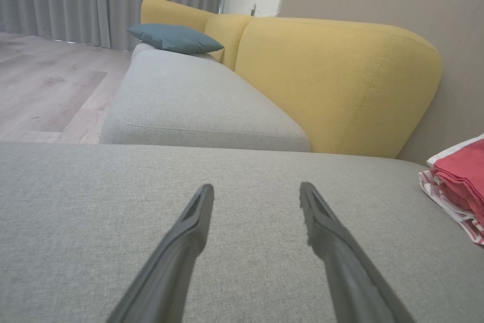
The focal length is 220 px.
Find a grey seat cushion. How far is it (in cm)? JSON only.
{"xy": [186, 103], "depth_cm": 56.7}
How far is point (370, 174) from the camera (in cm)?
41.9
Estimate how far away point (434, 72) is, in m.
0.600
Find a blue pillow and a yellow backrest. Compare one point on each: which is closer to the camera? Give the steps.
Blue pillow: at (170, 37), depth: about 134.2 cm
Yellow backrest: at (347, 73), depth: about 60.5 cm
Compare the depths: 60.5 < 134.2
Answer: yellow backrest
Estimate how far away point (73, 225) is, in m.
0.181
